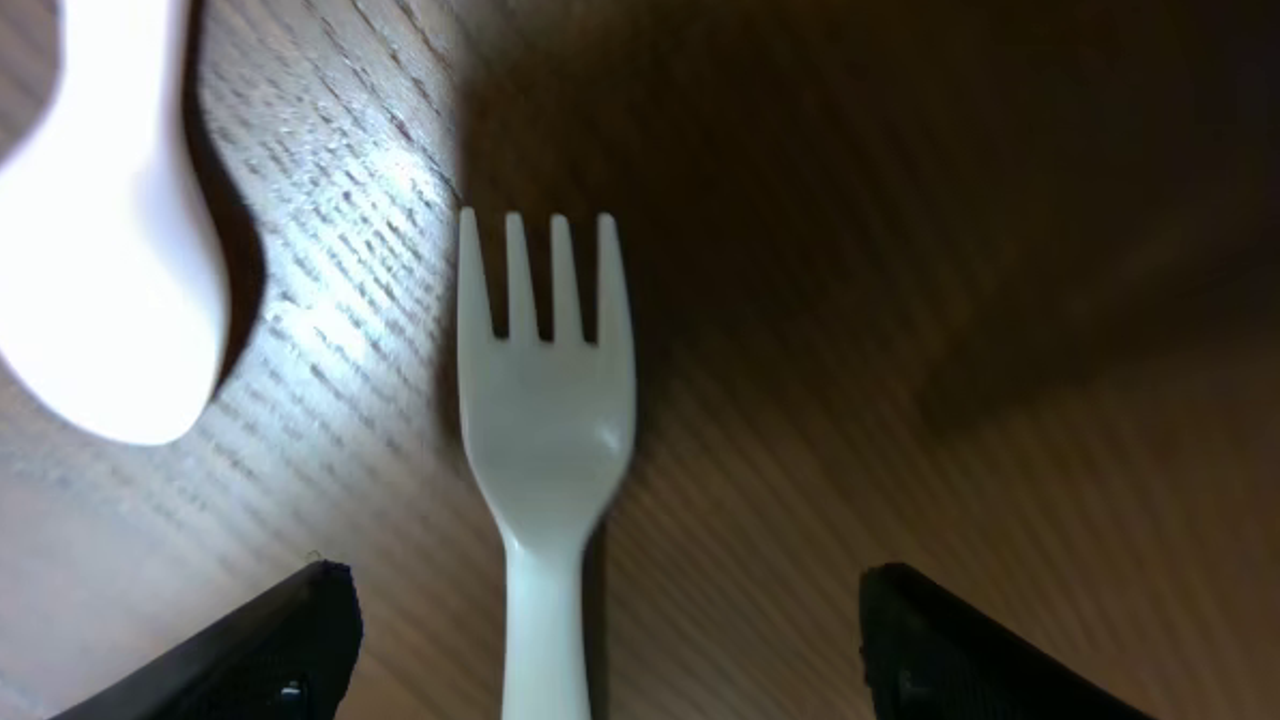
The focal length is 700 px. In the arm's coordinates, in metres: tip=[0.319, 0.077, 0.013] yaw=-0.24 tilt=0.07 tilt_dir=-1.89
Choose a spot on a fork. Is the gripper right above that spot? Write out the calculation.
Fork: pixel (546, 392)
Where the gripper would land: (594, 497)
Offset right in the image ≈ -0.008 m
Offset up in the image ≈ 0.019 m
Image right, in the arm's axes = (cos(yaw), sin(yaw)) = (cos(-0.24), sin(-0.24)) = (0.971, -0.238)
Image up, in the arm's axes = (-sin(yaw), cos(yaw)) = (0.238, 0.971)
Move = offset right × image right + offset up × image up = -0.008 × (0.971, -0.238) + 0.019 × (0.238, 0.971) = (-0.003, 0.020) m
Goal = tip + move = (0.319, 0.077) + (-0.003, 0.020) = (0.316, 0.097) m
Distance to move = √((-0.003)² + 0.020²) = 0.02022 m
Lined up (within 0.02 m)? 0.02022 ≥ 0.02, so no
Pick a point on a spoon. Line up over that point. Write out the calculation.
Spoon: pixel (89, 246)
Where the gripper would land: (594, 497)
Offset right in the image ≈ -0.069 m
Offset up in the image ≈ 0.042 m
Image right, in the arm's axes = (cos(yaw), sin(yaw)) = (cos(-0.24), sin(-0.24)) = (0.971, -0.238)
Image up, in the arm's axes = (-sin(yaw), cos(yaw)) = (0.238, 0.971)
Move = offset right × image right + offset up × image up = -0.069 × (0.971, -0.238) + 0.042 × (0.238, 0.971) = (-0.057, 0.057) m
Goal = tip + move = (0.319, 0.077) + (-0.057, 0.057) = (0.262, 0.134) m
Distance to move = √((-0.057)² + 0.057²) = 0.081 m
Lined up before moving (within 0.02 m)? 0.081 ≥ 0.02, so no
